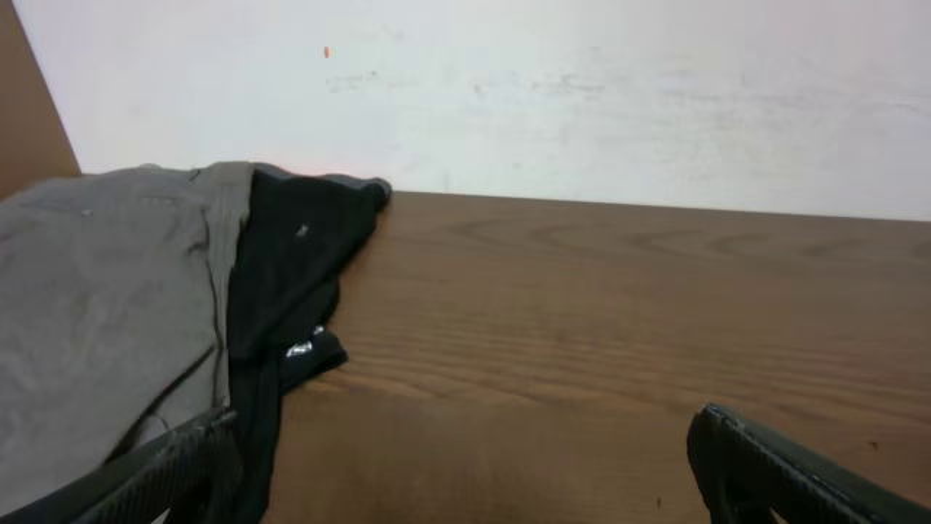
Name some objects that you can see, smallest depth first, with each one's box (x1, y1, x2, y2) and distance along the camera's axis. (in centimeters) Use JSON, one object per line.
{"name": "gray jacket", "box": [0, 163, 252, 515], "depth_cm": 34.4}
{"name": "black cloth", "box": [227, 164, 390, 524], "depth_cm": 44.3}

